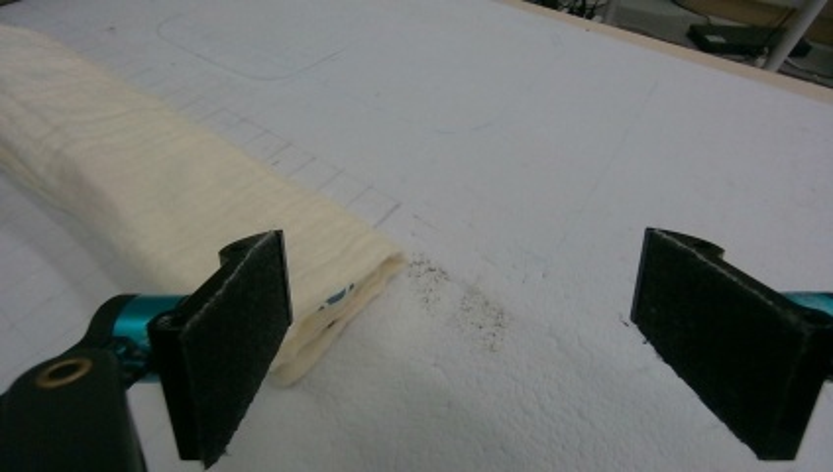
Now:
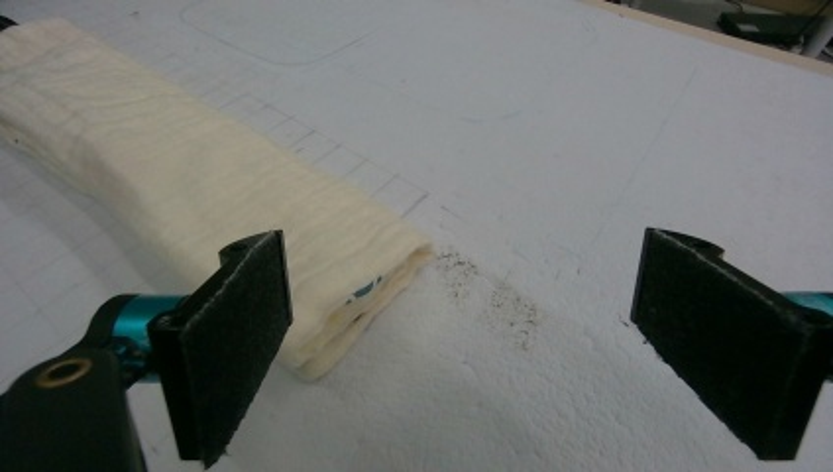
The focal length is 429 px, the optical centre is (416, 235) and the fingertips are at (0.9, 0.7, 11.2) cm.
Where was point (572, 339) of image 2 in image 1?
[538, 340]
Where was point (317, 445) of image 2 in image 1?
[291, 448]
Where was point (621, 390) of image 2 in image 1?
[583, 387]
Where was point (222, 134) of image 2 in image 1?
[201, 148]
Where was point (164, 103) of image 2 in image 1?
[144, 117]
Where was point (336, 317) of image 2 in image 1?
[310, 323]
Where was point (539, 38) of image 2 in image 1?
[509, 52]
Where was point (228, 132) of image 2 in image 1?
[207, 146]
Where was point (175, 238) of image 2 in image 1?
[154, 250]
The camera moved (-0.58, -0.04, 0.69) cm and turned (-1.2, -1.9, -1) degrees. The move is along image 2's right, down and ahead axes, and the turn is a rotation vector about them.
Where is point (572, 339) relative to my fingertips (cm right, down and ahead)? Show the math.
In image 1: (538, 340)
Lens distortion: small
Without the rotation = (538, 340) rotated by (1.2, 1.9, 1) degrees = (551, 334)
Disparity in x = 551 − 572 = -21 px
Pixels from centre = 551 − 416 = 135 px
Depth = (focal length × move right − pixels from centre × move ahead) ÷ disparity = (429 × (-0.58) − 135 × 0.69) ÷ (-21) = (-248.82 − 93.15) ÷ (-21) = -341.97 ÷ (-21) = 16.3 cm
Right of the camera = (x − centre x) × depth ÷ focal length = (572 − 416) × 16.3 ÷ 429 = 5.9 cm
Down from the camera = (y − centre y) × depth ÷ focal length = (339 − 235) × 16.3 ÷ 429 = 4.0 cm
From the fingertips = (right, down, depth) − fingertips = (5.9, 4.0, 16.3) − (0.9, 0.7, 11.2) = (5.0, 3.3, 5.1) cm
Would closing now pinch that exact spot? no
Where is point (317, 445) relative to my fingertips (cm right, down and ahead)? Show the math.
In image 1: (291, 448)
Lens distortion: small
Without the rotation = (291, 448) rotated by (1.2, 1.9, 1) degrees = (304, 433)
Disparity in x = 304 − 317 = -13 px
Pixels from centre = 304 − 416 = -112 px
Depth = (focal length × move right − pixels from centre × move ahead) ÷ disparity = (429 × (-0.58) − (-112) × 0.69) ÷ (-13) = (-248.82 − (-77.28)) ÷ (-13) = -171.54 ÷ (-13) = 13.2 cm
Right of the camera = (x − centre x) × depth ÷ focal length = (317 − 416) × 13.2 ÷ 429 = -3.0 cm
Down from the camera = (y − centre y) × depth ÷ focal length = (445 − 235) × 13.2 ÷ 429 = 6.5 cm
From the fingertips = (right, down, depth) − fingertips = (-3.0, 6.5, 13.2) − (0.9, 0.7, 11.2) = (-3.9, 5.8, 2.0) cm
Would closing now pinch that exact spot? no
